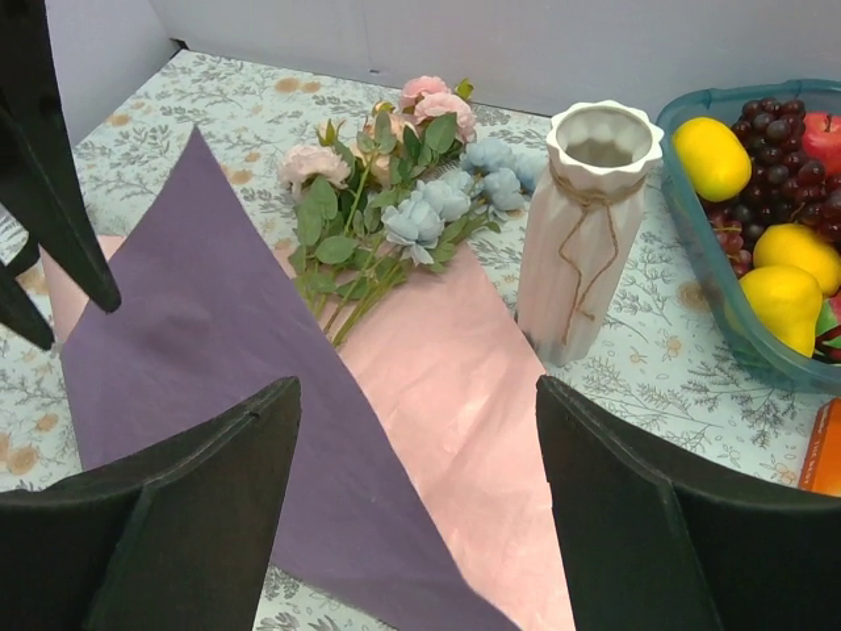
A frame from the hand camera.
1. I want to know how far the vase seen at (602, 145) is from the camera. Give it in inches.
Roughly 14 inches
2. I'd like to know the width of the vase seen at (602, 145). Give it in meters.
Roughly 0.07 meters
